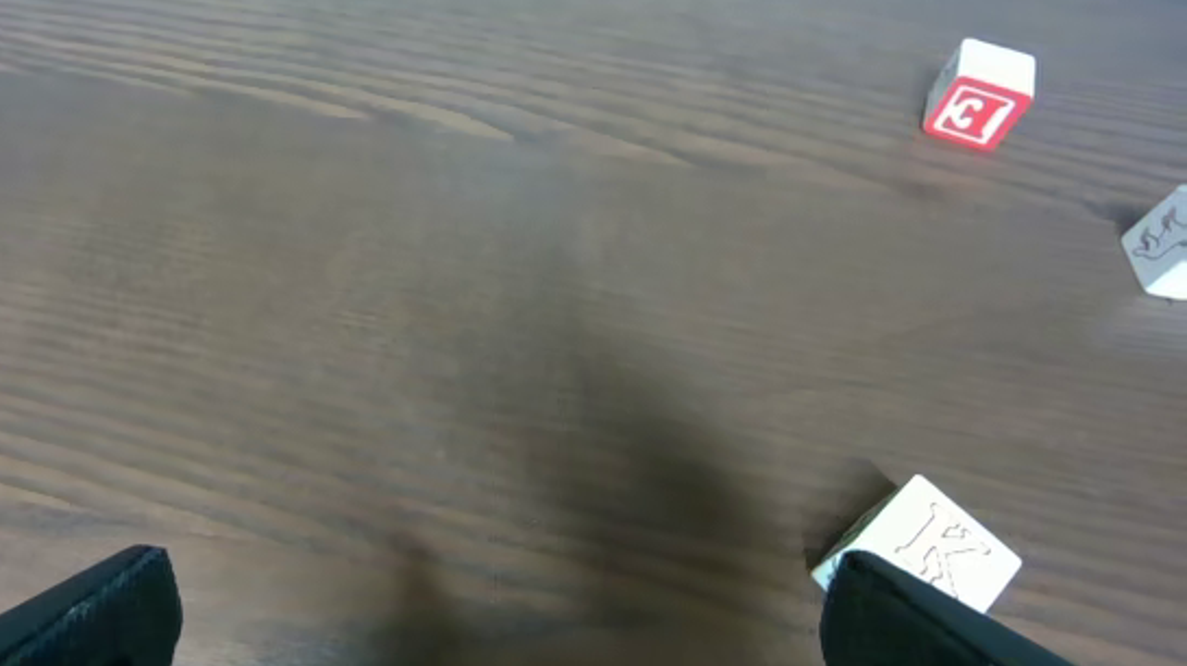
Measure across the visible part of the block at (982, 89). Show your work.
Actual size ≈ 4.1 cm
Endpoints: (965, 144), (996, 46)
Apparent size = √((996 − 965)² + (144 − 46)²) = 103 px
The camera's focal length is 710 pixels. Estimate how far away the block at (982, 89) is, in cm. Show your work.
Distance from the camera = focal length × actual size / apparent size = 710 × 4.1 / 103 = 28.3 cm
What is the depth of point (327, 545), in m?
0.196
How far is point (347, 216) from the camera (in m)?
0.266
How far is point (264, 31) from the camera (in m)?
0.329
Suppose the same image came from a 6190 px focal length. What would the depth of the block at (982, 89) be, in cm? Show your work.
Distance from the camera = focal length × actual size / apparent size = 6190 × 4.1 / 103 = 246.4 cm
